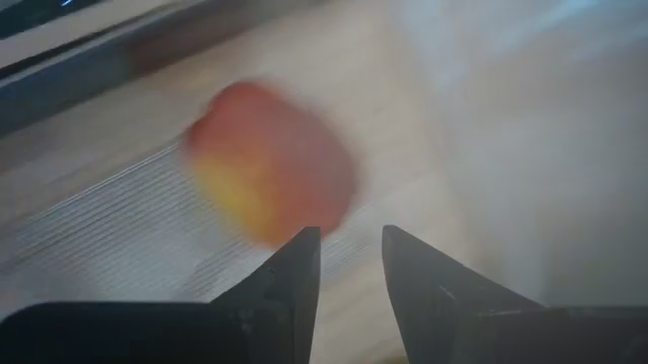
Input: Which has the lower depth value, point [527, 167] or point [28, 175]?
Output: point [28, 175]
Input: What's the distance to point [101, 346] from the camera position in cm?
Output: 3.5 cm
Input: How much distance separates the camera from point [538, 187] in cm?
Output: 22.2 cm
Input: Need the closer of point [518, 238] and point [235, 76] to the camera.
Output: point [235, 76]
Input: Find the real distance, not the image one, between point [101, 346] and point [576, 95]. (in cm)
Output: 28.6 cm
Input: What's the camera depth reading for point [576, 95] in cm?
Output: 22.5 cm
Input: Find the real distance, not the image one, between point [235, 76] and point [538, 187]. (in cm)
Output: 21.0 cm
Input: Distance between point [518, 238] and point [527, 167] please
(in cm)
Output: 4.9 cm
